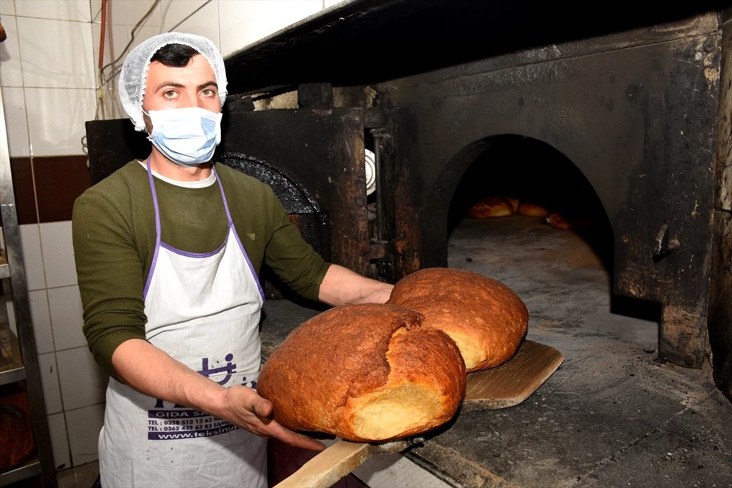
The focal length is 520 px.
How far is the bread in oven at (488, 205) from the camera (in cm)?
377.3
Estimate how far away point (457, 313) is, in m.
1.255
